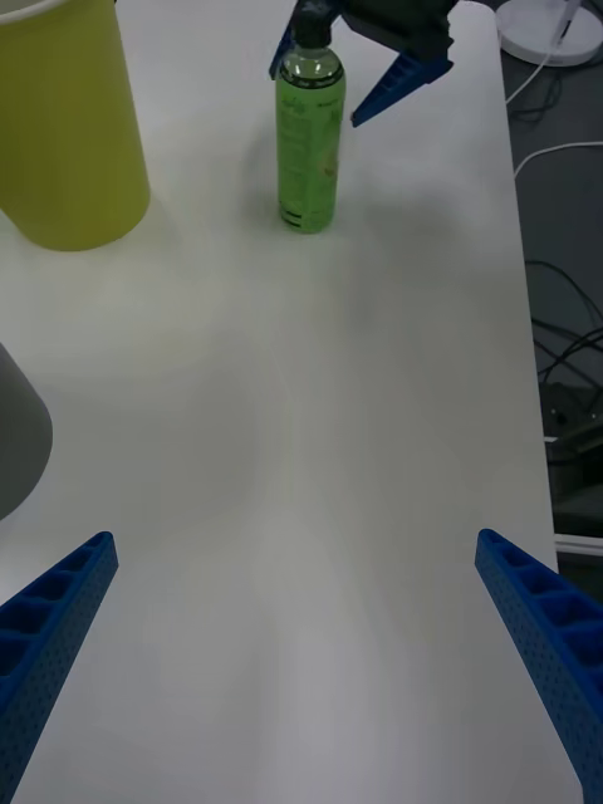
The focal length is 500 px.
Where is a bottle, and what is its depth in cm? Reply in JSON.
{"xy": [308, 138], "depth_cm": 42.7}
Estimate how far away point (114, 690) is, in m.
0.343
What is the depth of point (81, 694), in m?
0.343
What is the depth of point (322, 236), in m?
0.526
